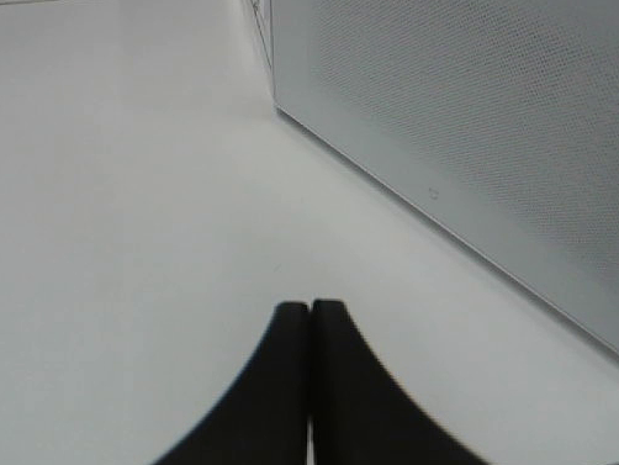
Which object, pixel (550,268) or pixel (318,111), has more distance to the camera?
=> Pixel (318,111)
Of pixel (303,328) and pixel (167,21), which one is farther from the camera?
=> Pixel (167,21)
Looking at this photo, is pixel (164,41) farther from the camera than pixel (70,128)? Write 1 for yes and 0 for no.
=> 1
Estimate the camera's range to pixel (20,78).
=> 53.9 centimetres
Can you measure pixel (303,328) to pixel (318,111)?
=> 38.3 centimetres
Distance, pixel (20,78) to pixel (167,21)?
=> 14.8 centimetres
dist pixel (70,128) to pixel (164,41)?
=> 13.7 centimetres
